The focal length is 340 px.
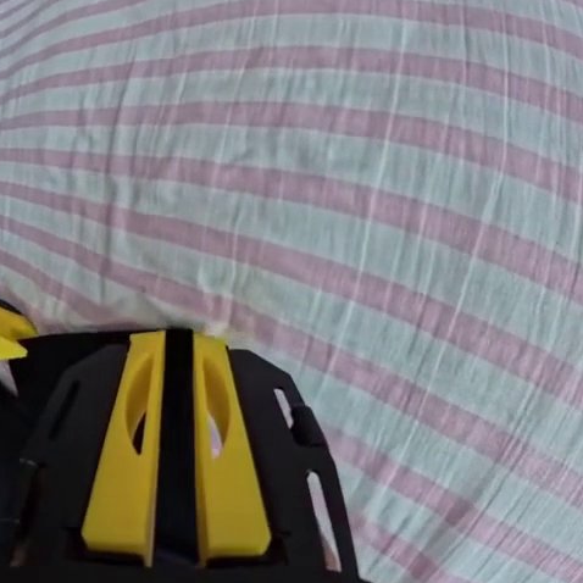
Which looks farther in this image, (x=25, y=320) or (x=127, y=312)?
(x=25, y=320)

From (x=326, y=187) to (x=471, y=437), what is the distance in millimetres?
150

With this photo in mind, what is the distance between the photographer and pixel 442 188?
16.8 centimetres

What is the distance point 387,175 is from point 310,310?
83 mm

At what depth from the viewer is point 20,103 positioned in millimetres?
297

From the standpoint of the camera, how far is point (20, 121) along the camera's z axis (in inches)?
11.65

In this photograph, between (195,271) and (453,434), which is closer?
(453,434)

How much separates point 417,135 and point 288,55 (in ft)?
0.303

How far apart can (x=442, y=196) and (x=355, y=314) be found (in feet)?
0.245

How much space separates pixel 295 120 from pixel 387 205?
2.84 inches

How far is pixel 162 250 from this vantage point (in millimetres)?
229

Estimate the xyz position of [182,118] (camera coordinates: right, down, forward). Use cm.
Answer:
(-6.9, -12.4, 21.9)

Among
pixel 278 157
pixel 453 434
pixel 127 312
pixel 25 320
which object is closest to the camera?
pixel 453 434

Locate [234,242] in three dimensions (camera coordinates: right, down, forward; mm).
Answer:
(-34, -31, 210)

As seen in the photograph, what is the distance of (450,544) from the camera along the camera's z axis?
0.515 feet

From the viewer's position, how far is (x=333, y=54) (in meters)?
0.183

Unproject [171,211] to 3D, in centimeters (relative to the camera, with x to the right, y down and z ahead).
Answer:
(-8.0, -5.7, 22.5)

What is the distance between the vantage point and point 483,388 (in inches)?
6.29

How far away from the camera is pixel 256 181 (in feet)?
0.668

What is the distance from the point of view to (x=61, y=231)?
269mm

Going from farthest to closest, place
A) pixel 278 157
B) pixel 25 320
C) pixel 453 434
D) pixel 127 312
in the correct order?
pixel 25 320 → pixel 127 312 → pixel 278 157 → pixel 453 434

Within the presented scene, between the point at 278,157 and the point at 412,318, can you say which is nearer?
the point at 412,318

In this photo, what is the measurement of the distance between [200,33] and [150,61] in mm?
49
